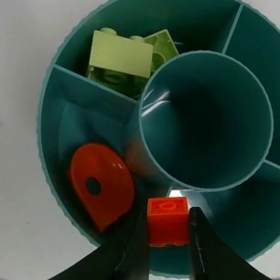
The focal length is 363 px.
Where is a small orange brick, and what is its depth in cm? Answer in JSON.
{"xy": [167, 221], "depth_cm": 13.5}
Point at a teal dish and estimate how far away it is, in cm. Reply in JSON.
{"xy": [277, 75], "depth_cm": 21.0}
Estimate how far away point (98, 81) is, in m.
0.195
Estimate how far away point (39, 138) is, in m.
0.162
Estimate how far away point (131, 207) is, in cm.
22.6
